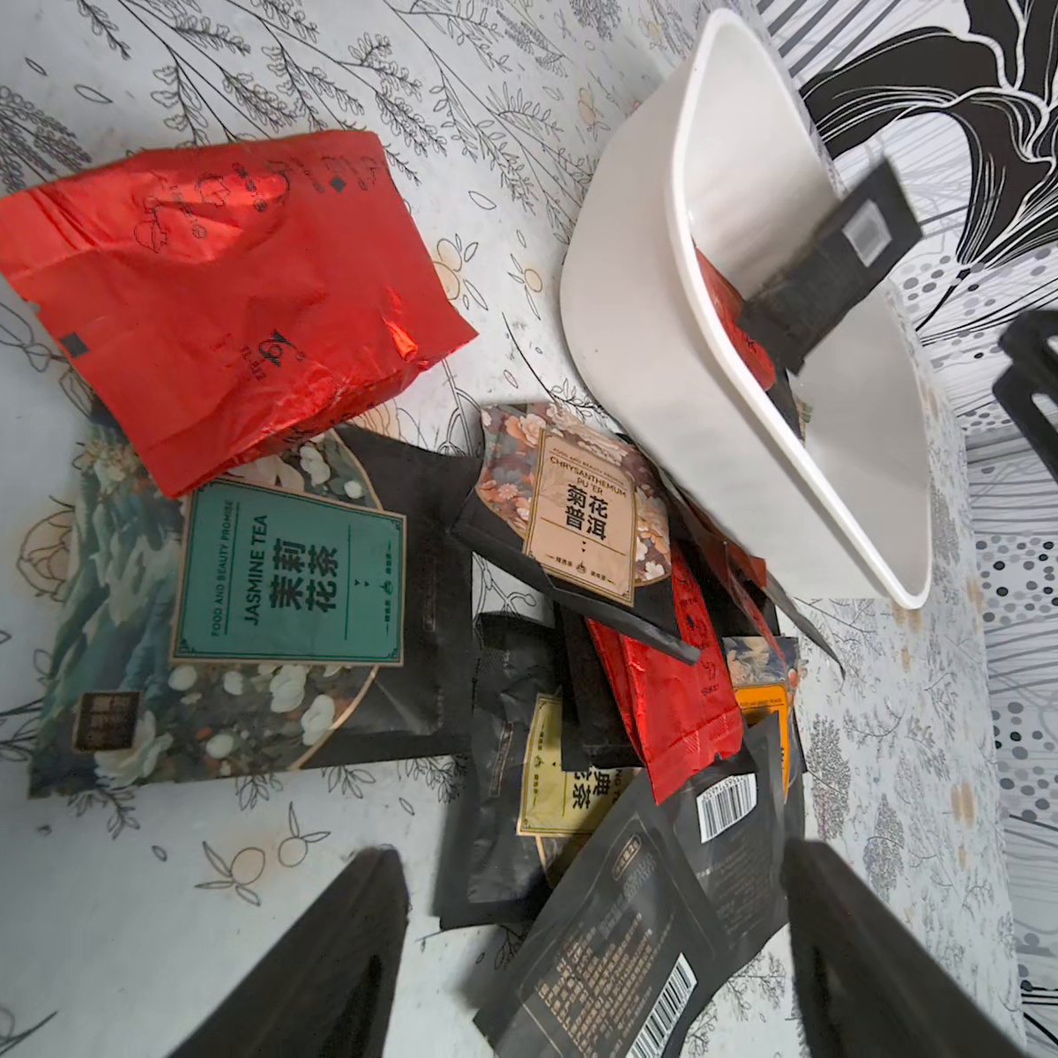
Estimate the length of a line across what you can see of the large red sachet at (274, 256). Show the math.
True size ≈ 8.1 cm
Edge pixels: (70, 359), (399, 194)
Size in the image = sqrt((399 - 70)^2 + (359 - 194)^2) = 368 px
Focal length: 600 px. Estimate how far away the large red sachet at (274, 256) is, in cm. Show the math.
Depth = focal length * true size / size in the image = 600 * 8.1 / 368 = 13.2 cm
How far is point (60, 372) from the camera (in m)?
0.12
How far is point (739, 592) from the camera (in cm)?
23.1
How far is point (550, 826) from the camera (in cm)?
17.3
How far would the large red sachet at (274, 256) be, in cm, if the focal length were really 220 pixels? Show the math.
Depth = focal length * true size / size in the image = 220 * 8.1 / 368 = 4.8 cm
